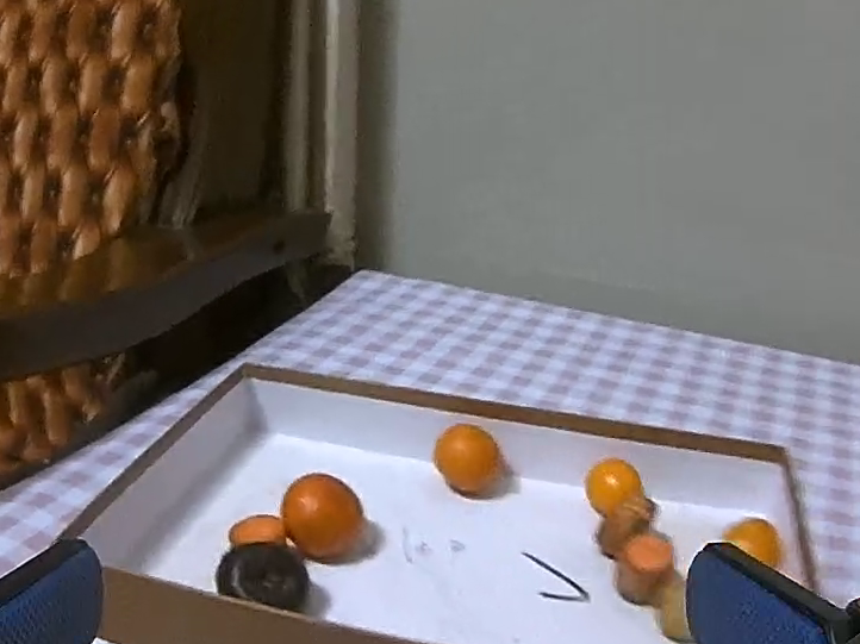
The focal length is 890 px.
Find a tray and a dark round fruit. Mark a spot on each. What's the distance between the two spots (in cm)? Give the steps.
Tray: pixel (467, 616), depth ≈ 39.8 cm
Dark round fruit: pixel (255, 573), depth ≈ 37.6 cm
Difference in the image plane ≈ 9.8 cm
Depth difference = 39.8 - 37.6 = 2.2 cm
Total distance = √(difference in the image plane² + depth difference²) = √(9.8² + 2.2²) = 10.0 cm
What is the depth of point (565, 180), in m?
0.80
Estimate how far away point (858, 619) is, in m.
0.09
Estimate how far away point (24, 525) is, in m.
0.44
